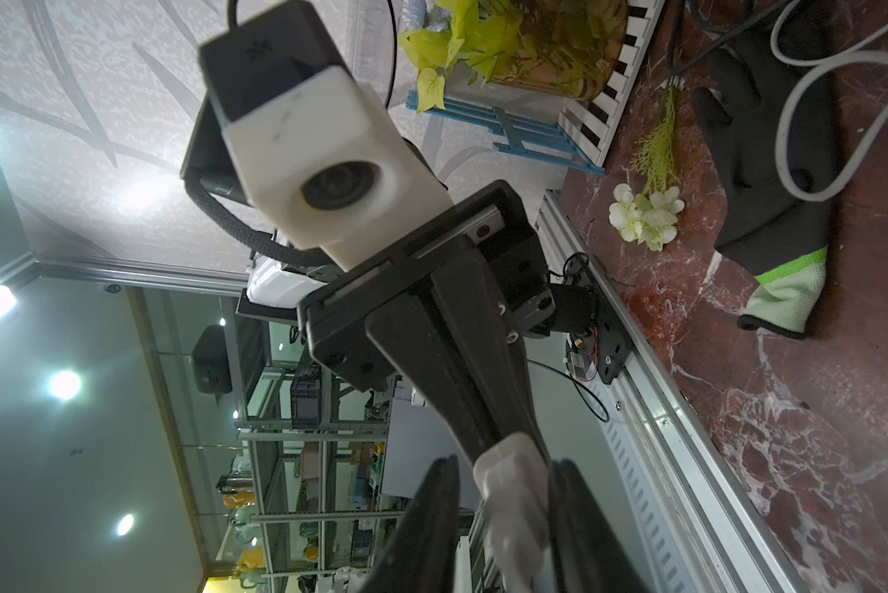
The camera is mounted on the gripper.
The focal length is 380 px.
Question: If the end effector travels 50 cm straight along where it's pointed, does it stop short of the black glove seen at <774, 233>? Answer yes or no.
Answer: No

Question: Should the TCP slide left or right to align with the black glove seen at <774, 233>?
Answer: right

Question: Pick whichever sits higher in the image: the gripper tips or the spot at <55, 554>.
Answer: The gripper tips

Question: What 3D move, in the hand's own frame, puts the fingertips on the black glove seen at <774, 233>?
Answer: 19.9 cm to the right / 2.3 cm down / 19.6 cm forward

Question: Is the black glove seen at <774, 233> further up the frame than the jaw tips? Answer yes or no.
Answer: Yes

